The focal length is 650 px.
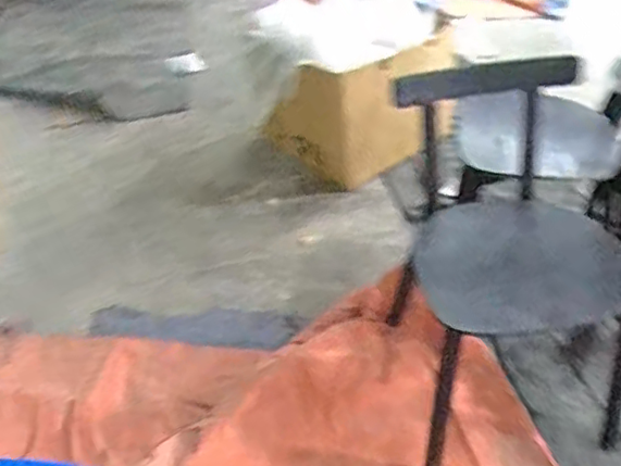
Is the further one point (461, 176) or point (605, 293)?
point (461, 176)

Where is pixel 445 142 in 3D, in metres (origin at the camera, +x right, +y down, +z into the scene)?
(0.445, -0.298, 2.124)

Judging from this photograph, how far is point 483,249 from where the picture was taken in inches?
59.09

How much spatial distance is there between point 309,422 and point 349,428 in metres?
0.096

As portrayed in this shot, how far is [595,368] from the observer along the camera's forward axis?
5.187 ft

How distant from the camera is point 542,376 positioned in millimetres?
1616

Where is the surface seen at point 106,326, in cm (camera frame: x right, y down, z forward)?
(-59.6, 27.2, 191.7)

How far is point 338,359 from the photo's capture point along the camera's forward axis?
162.1cm

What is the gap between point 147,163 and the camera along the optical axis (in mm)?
2542

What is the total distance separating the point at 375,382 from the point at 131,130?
1748 millimetres

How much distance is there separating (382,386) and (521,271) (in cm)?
43.2

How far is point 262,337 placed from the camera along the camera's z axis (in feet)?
6.047

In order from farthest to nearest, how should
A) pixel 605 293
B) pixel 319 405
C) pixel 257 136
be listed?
1. pixel 257 136
2. pixel 319 405
3. pixel 605 293

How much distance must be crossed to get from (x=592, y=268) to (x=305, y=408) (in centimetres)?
73.5

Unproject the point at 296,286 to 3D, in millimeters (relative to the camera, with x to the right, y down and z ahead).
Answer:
(-45, 172, 2105)

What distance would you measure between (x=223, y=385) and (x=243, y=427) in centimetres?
13.6

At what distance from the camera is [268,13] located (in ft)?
7.193

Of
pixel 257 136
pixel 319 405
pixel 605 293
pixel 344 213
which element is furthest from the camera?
pixel 257 136

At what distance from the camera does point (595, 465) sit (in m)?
1.438

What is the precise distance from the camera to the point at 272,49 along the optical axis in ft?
7.154

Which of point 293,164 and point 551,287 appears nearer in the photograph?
point 551,287

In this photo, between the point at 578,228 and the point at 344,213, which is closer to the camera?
the point at 578,228

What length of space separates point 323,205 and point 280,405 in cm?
83.9
